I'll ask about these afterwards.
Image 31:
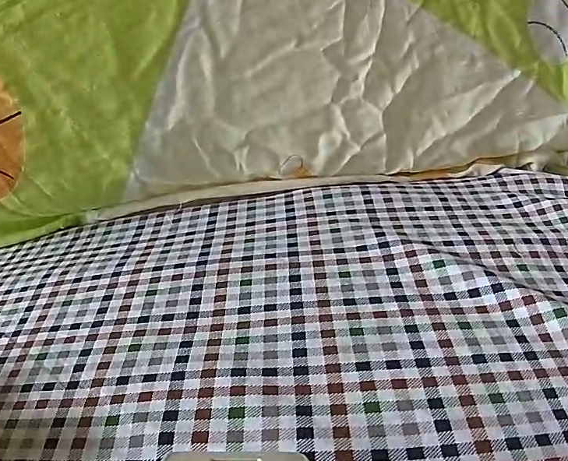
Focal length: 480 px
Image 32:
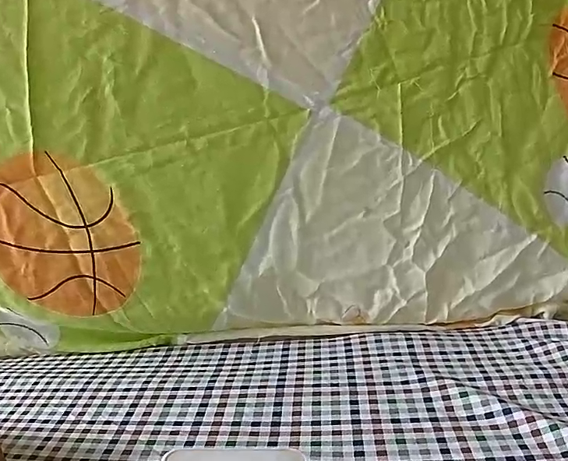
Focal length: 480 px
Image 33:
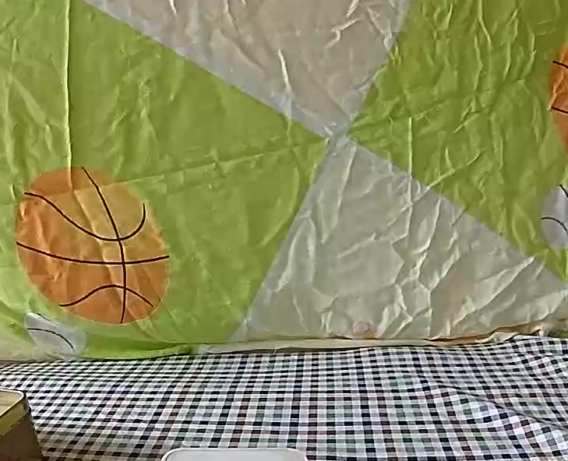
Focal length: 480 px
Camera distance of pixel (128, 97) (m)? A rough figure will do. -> Pixel (128, 97) sits 0.42 m from the camera.
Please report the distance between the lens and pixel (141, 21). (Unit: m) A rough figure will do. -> The estimated depth of pixel (141, 21) from the camera is 0.41 m.
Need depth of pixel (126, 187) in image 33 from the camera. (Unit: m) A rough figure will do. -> Pixel (126, 187) in image 33 is at a depth of 0.43 m.
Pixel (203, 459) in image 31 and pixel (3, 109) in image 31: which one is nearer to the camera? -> Of pixel (203, 459) in image 31 and pixel (3, 109) in image 31, nearest the camera position is pixel (203, 459) in image 31.
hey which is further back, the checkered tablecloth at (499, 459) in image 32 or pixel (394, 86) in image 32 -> Ranking the checkered tablecloth at (499, 459) in image 32 and pixel (394, 86) in image 32 by depth, the farther comes out as pixel (394, 86) in image 32.
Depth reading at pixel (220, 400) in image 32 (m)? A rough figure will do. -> Seen from the camera, pixel (220, 400) in image 32 lies at a depth of 0.34 m.
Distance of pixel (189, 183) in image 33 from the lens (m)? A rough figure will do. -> The distance between the lens and pixel (189, 183) in image 33 is 0.43 m.
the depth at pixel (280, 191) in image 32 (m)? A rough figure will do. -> From where the picture was taken, pixel (280, 191) in image 32 is about 0.41 m away.
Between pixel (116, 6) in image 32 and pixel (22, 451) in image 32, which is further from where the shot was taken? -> Between pixel (22, 451) in image 32 and pixel (116, 6) in image 32, the object deeper in the scene is pixel (116, 6) in image 32.
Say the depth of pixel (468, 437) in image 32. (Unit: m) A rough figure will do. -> The distance between the lens and pixel (468, 437) in image 32 is 0.27 m.
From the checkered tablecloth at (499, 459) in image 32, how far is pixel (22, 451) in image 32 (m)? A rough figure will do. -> Measured point to point, the checkered tablecloth at (499, 459) in image 32 and pixel (22, 451) in image 32 are 0.32 m apart.
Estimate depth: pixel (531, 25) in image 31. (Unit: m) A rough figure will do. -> The distance from the camera to pixel (531, 25) in image 31 is 0.32 m.
